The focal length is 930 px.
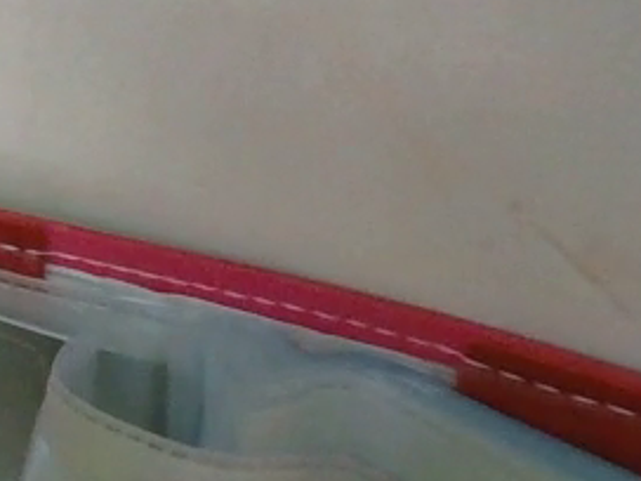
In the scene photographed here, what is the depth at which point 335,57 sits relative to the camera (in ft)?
0.265

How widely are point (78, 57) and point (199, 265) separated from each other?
0.93 inches

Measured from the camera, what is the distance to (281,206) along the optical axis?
0.286ft

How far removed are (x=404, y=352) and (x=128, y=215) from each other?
0.101 feet

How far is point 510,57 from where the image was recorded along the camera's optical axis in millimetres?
76

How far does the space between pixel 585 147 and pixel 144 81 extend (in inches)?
1.58

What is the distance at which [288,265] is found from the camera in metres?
0.089

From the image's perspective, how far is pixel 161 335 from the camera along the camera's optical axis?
0.306 ft

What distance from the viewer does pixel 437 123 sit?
80 millimetres

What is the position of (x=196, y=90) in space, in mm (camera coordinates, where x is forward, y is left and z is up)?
(86, 12, 14)

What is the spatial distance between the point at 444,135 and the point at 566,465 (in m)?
0.030

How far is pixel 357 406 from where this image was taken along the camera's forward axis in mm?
87

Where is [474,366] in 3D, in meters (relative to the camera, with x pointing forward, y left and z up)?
(0.085, -0.014, -0.011)

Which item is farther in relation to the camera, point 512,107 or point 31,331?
point 31,331

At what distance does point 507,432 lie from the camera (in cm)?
8.3

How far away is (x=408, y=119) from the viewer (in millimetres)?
81

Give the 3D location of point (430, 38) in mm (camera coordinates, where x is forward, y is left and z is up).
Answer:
(78, -9, 17)
